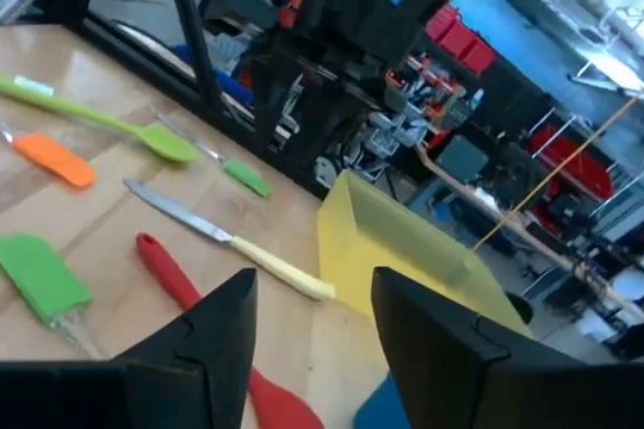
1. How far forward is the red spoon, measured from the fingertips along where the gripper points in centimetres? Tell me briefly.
9.0 centimetres or so.
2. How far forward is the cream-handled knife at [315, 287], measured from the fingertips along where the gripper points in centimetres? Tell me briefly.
21.6 centimetres or so.
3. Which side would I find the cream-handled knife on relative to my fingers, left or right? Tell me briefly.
Should be right.
